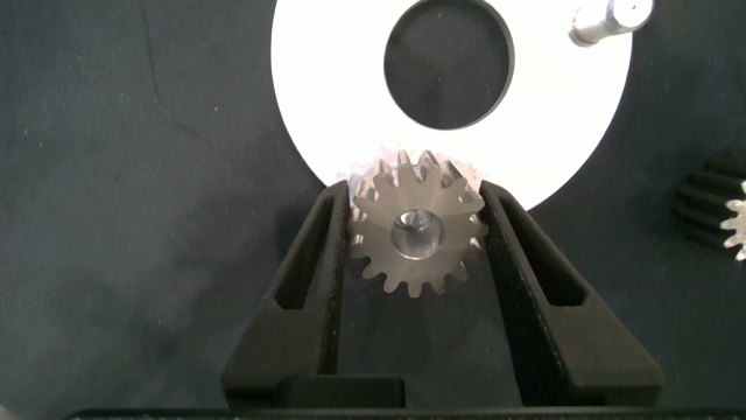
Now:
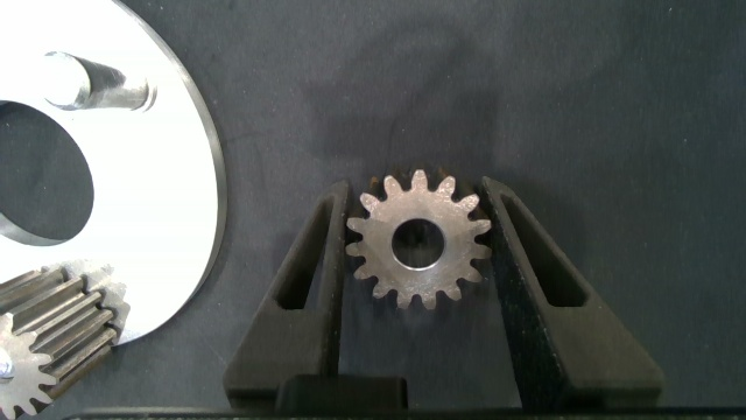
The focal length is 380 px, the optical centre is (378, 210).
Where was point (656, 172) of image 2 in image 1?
out of view
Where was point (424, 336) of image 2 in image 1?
[670, 299]
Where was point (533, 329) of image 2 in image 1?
on the gripper
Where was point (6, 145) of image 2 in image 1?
[428, 31]
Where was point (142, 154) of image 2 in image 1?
[561, 83]
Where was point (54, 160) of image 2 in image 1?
[462, 59]
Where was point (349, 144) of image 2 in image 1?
[706, 132]
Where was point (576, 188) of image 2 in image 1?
out of view
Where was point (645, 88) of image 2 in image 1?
out of view
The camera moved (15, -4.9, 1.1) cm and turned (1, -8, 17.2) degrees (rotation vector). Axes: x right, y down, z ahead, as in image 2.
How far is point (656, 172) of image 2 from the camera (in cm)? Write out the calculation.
In image 1: out of view, so can't triangulate
Depth by eye ~ 12.0 cm
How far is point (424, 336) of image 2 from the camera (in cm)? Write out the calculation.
In image 1: (670, 299)
Lens distortion: small
Without the rotation = (670, 299) rotated by (-1, 8, -17.2) degrees = (783, 207)
Shift in x = 783 - 424 = 359 px
Pixels from centre = 783 - 378 = 405 px
Depth = (focal length * move right - pixels from centre * move ahead) / shift = (380 * 15 - 405 * 1.1) / 359 = (5700 - 445.5) / 359 = 5254.5 / 359 = 14.6 cm
